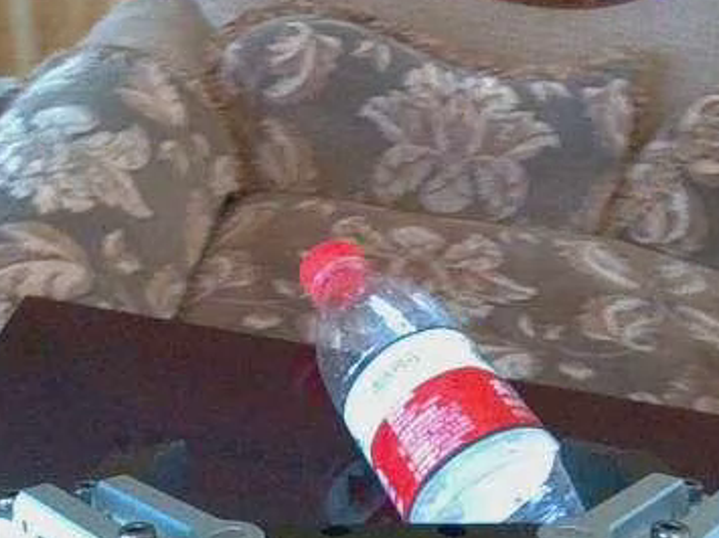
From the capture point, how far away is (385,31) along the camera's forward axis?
127.9 centimetres

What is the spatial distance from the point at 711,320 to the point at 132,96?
87.7 centimetres

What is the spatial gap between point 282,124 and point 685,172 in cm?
64.1

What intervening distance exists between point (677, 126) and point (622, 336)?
42.3 cm

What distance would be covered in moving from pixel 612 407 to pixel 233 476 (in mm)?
189

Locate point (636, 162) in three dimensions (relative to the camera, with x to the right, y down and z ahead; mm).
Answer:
(462, -178, 1342)

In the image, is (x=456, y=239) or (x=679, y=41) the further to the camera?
(x=679, y=41)

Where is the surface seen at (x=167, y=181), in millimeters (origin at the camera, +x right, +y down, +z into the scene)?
(-248, -114, 1020)

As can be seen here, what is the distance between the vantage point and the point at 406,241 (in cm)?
120.8

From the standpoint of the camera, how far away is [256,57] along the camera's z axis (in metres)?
1.220

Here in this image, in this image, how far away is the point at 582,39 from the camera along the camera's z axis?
1.403 meters

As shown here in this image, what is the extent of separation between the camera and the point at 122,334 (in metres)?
0.381

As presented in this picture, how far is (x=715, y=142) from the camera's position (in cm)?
125.5

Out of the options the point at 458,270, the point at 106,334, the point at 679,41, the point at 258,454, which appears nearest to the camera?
the point at 258,454

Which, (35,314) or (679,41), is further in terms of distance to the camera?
(679,41)

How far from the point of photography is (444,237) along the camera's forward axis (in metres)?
1.238

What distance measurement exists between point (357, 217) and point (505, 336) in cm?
32.8

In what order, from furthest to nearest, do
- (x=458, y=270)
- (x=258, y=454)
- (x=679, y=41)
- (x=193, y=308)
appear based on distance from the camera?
(x=679, y=41), (x=458, y=270), (x=193, y=308), (x=258, y=454)

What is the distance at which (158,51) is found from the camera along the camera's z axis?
120.5 centimetres

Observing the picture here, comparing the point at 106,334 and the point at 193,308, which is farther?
the point at 193,308

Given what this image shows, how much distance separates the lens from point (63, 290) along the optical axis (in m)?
0.756

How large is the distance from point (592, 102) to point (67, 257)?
0.890 meters

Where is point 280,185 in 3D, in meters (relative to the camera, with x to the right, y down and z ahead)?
(-0.127, -0.135, 1.276)
